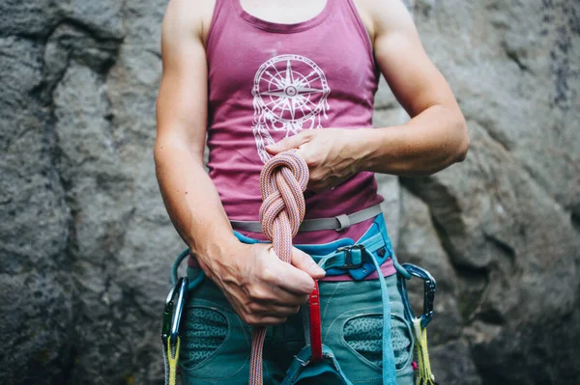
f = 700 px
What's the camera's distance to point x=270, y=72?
about 108.3 centimeters
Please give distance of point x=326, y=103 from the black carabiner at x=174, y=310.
about 39.9 centimeters
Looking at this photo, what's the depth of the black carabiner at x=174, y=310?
about 107.3 centimeters
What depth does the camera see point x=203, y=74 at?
about 112.2 centimeters
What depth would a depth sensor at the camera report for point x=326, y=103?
about 109.9 centimeters
